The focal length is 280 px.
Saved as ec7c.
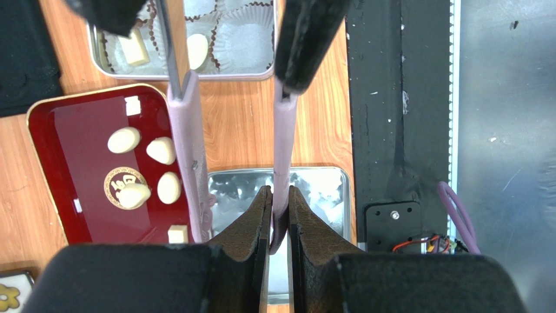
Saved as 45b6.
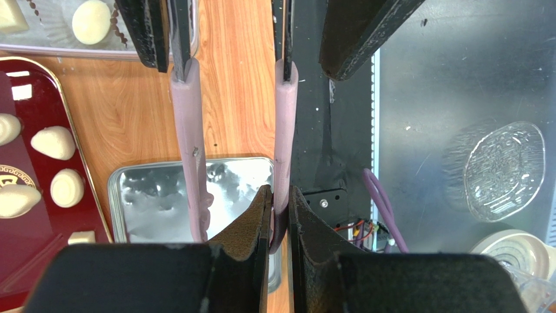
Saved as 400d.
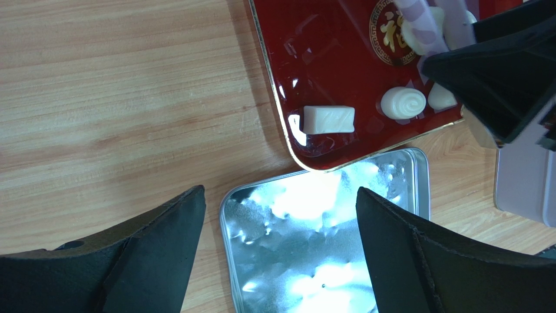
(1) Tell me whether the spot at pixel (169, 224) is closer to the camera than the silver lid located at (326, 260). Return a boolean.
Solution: true
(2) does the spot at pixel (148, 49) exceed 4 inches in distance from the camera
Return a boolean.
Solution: true
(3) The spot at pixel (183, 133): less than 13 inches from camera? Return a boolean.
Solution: true
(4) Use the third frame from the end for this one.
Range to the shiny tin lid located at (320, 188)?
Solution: 14.0 inches
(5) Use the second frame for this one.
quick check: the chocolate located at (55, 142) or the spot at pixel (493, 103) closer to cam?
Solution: the chocolate located at (55, 142)
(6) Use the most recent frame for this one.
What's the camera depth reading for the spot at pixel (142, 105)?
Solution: 6.9 inches
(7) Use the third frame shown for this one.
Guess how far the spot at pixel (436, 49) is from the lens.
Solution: 8.0 inches
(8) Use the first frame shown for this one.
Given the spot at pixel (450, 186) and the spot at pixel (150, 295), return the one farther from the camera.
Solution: the spot at pixel (450, 186)
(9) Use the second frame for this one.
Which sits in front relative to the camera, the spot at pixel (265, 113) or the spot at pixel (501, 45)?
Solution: the spot at pixel (265, 113)
